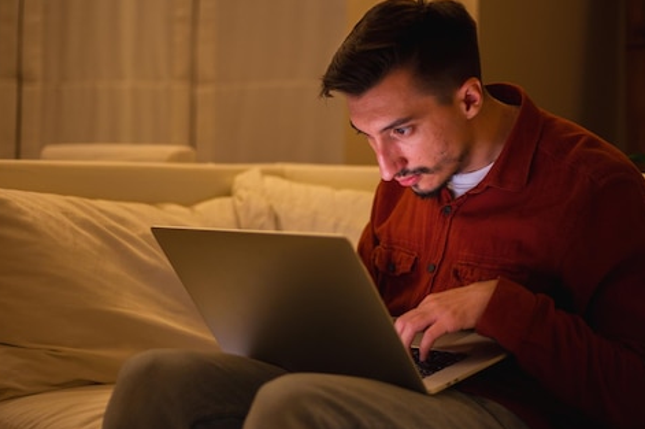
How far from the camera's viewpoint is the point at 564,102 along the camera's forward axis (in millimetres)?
3271

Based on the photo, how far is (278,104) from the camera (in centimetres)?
365

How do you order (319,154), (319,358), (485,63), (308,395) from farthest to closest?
(319,154)
(485,63)
(319,358)
(308,395)

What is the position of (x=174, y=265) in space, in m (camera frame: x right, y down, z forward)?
(-0.20, 0.07, 1.49)

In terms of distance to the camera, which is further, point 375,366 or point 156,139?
point 156,139

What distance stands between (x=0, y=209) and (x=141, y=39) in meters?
2.05

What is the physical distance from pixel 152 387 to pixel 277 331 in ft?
0.59

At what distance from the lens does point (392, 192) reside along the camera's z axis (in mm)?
1812

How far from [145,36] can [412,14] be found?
249cm

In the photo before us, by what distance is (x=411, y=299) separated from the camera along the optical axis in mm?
1638

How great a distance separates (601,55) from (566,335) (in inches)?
88.2

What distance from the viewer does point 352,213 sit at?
90.5 inches

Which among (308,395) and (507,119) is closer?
(308,395)

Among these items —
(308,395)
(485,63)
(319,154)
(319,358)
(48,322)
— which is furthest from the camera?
(319,154)

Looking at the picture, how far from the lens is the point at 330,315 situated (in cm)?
132

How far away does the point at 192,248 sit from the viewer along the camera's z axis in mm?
1425

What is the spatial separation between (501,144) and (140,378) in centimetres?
63

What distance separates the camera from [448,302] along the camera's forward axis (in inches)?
53.7

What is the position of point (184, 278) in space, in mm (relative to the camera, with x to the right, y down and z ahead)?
(-191, 89, 1492)

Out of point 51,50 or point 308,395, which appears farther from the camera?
point 51,50

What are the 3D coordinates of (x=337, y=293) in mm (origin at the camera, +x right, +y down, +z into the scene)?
(18, 94, 1279)

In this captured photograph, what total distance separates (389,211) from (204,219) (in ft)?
2.04

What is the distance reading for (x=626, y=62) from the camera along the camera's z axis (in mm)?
3312
